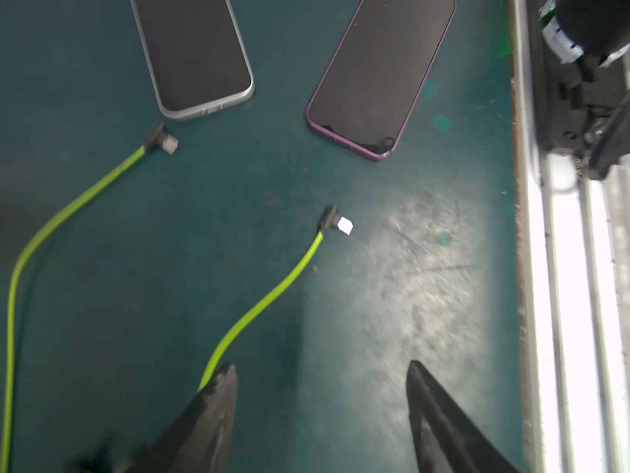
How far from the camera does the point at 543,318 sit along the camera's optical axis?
0.595ft

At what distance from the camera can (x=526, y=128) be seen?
20.2cm

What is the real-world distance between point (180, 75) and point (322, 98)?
110 millimetres

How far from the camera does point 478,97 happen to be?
0.676 feet

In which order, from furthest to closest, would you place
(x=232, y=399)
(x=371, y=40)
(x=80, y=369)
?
(x=371, y=40)
(x=80, y=369)
(x=232, y=399)

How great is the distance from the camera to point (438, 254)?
0.614 ft

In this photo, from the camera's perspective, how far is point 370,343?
0.582ft

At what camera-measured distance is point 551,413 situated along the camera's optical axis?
173mm

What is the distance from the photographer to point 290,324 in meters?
0.178

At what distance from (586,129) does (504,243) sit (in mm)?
103

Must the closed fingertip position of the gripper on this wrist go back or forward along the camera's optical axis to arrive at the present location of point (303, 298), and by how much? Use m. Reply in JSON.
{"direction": "forward", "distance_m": 0.084}

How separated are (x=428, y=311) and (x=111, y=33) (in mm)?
310

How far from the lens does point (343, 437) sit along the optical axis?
0.169 metres

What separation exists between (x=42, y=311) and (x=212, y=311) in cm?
10.8

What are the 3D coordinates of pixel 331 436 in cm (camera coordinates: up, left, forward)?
(-11.7, -1.1, 16.9)

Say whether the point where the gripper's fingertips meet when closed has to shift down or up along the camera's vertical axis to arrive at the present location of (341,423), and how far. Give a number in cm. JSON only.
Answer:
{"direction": "down", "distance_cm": 6.3}

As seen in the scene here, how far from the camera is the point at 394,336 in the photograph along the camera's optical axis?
0.179 metres

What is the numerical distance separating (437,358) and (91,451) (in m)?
0.221

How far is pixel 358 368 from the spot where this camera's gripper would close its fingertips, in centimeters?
8.9

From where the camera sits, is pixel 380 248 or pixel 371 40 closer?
pixel 380 248

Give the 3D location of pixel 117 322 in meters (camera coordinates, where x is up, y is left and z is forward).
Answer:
(-0.052, 0.128, 0.176)

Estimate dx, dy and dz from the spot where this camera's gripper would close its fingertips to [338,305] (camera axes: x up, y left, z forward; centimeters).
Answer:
(0.4, -1.4, 8.4)

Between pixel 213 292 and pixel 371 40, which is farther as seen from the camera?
pixel 371 40

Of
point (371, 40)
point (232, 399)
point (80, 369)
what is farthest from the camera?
point (371, 40)

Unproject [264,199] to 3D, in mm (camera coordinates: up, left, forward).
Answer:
(25, 36, 190)

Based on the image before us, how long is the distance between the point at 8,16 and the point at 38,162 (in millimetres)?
121
